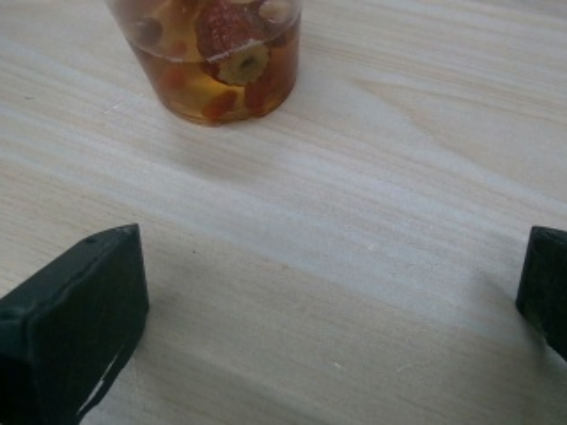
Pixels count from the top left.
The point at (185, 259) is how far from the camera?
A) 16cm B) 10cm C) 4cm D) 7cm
B

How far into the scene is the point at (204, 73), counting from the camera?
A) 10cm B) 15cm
A

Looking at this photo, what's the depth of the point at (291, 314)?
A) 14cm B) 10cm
B

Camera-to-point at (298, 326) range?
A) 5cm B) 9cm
B

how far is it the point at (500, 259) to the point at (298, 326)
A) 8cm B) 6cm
B

